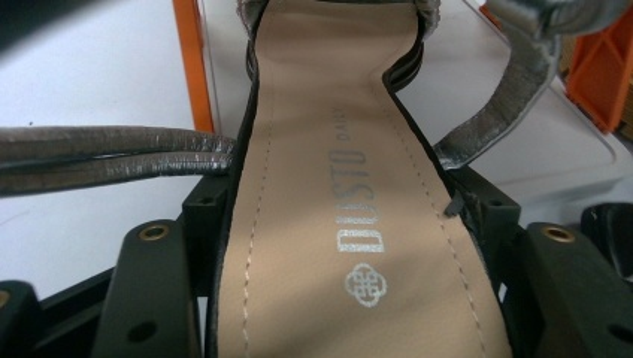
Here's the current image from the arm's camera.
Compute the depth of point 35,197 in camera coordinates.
Depth: 141 millimeters.
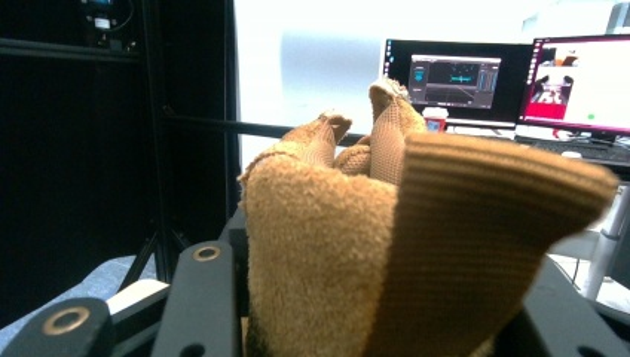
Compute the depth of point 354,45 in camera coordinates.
Depth: 1461 millimeters.
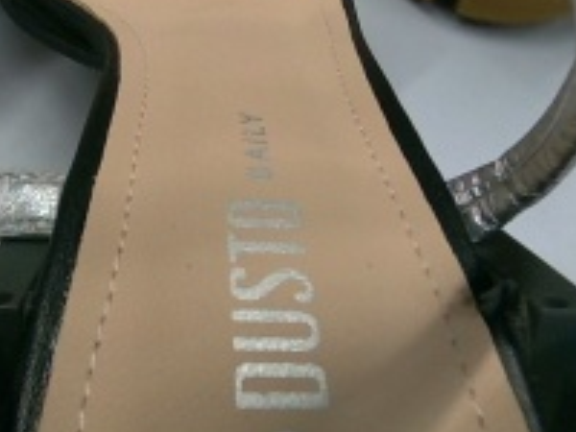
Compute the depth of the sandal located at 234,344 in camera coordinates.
Depth: 69 millimeters.
